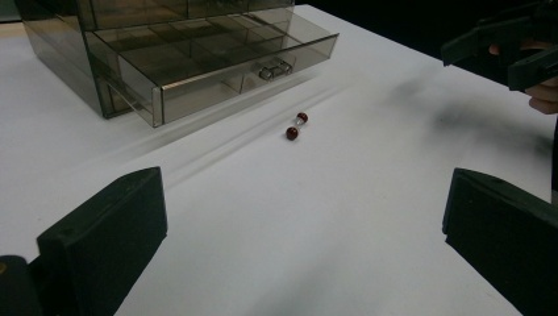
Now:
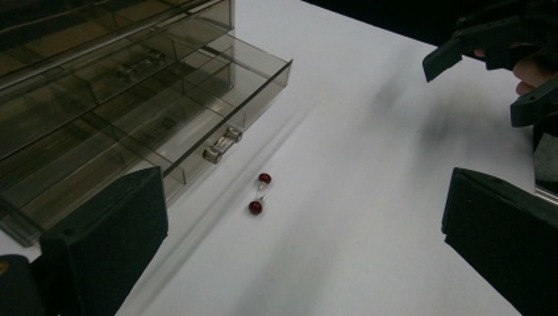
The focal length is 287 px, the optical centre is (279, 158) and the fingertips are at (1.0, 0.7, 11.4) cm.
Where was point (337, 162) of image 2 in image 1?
[364, 124]
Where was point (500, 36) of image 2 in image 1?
[513, 32]
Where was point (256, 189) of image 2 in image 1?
[293, 124]
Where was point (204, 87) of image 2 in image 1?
[260, 47]
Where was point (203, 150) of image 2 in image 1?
[258, 71]
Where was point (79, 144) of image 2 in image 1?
[163, 45]
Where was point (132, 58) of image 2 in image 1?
out of view
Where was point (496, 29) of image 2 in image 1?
[510, 26]
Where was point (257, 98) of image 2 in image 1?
[307, 49]
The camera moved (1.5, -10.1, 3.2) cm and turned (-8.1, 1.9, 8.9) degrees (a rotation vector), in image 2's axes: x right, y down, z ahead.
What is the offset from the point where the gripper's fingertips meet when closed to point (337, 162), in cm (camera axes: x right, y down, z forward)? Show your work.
Same point in image 1: (364, 124)
Lens distortion: small
With the camera's turn undone = (364, 124) rotated by (8.1, -1.9, -8.9) degrees = (347, 70)
Shift in y = 70 - 162 = -92 px
Pixels from centre = 70 - 158 = -88 px
Depth = (focal length · move down - pixels from centre · move ahead) / shift = (287 · (-10.1) - (-88) · 3.2) / (-92) = (-2898.7 - (-281.6)) / (-92) = -2617.1 / (-92) = 28.4 cm
Right of the camera = (x - centre x) · depth / focal length = (337 - 279) · 28.4 / 287 = 5.7 cm
Down from the camera = (y - centre y) · depth / focal length = (162 - 158) · 28.4 / 287 = 0.4 cm
From the fingertips = (right, down, depth) - fingertips = (5.7, 0.4, 28.4) - (1.0, 0.7, 11.4) = (4.7, -0.3, 17.0) cm
Between the fingers? no
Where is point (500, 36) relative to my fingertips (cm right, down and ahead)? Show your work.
Same point in image 1: (513, 32)
Lens distortion: small
With the camera's turn undone = (513, 32) rotated by (8.1, -1.9, -8.9) degrees = (490, -53)
Shift in y = -53 - 36 = -89 px
Pixels from centre = -53 - 158 = -211 px
Depth = (focal length · move down - pixels from centre · move ahead) / shift = (287 · (-10.1) - (-211) · 3.2) / (-89) = (-2898.7 - (-675.2)) / (-89) = -2223.5 / (-89) = 25.0 cm
Right of the camera ≈ 19.6 cm
Down from the camera ≈ -10.7 cm
From the fingertips = (right, down, depth) - fingertips = (19.6, -10.7, 25.0) - (1.0, 0.7, 11.4) = (18.6, -11.4, 13.6) cm
Between the fingers? no
